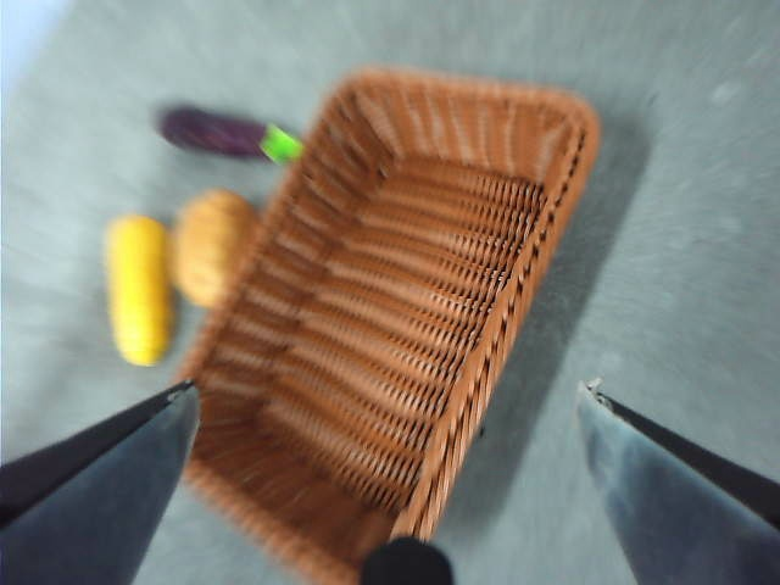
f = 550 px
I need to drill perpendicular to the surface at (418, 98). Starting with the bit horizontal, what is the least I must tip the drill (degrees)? 17
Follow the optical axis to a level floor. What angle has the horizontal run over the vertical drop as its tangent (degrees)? 31
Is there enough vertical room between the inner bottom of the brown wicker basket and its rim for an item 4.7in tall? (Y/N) N.
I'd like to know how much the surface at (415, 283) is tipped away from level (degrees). 2
